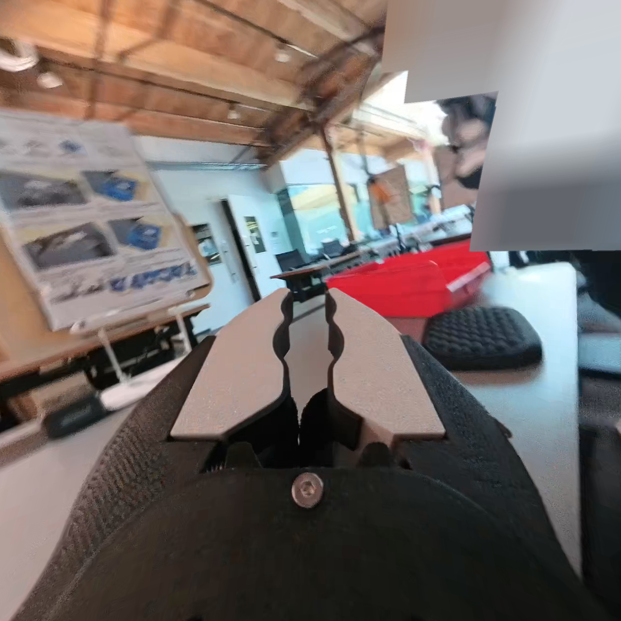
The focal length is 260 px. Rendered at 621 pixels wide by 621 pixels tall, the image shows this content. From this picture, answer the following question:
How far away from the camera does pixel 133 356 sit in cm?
160.9

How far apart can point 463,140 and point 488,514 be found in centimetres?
38.3

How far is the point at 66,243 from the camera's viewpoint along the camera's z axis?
488 mm

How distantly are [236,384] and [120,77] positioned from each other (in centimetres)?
465.9

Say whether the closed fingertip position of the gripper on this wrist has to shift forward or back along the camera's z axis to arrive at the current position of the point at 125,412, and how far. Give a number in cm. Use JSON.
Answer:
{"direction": "forward", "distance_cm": 29.3}

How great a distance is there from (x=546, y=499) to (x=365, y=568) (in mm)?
183

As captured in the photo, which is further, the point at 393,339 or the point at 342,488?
the point at 393,339

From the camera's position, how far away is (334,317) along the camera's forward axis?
0.104 m

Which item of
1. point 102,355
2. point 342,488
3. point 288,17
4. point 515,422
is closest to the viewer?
point 342,488

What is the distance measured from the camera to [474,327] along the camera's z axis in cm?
34.5

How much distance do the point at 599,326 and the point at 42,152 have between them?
1003 millimetres

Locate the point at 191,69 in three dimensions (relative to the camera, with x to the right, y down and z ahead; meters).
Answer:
(-1.366, -2.774, 2.994)

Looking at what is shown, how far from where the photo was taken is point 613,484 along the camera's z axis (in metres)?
0.157

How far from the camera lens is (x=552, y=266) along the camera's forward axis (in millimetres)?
586

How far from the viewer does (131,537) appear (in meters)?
0.044

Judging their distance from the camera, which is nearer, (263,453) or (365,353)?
(365,353)

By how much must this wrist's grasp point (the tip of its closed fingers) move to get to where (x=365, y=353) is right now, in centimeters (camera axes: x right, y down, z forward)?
(1.9, 2.4, -5.7)

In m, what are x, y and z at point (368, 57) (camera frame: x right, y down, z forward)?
(0.855, -3.700, 3.814)

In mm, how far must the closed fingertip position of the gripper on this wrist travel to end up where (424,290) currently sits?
384

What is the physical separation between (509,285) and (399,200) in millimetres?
1173

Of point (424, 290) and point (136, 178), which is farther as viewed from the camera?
point (136, 178)

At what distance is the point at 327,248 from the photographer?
4408 millimetres

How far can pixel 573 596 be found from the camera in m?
0.041

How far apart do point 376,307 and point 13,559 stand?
563 mm

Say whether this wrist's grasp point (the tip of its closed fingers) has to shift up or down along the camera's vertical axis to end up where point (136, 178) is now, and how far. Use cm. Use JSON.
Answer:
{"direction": "up", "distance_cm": 29.3}

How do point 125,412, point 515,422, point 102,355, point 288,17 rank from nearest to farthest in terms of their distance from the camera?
point 515,422 < point 125,412 < point 102,355 < point 288,17

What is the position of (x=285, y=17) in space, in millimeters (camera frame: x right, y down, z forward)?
(-282, -3340, 2975)
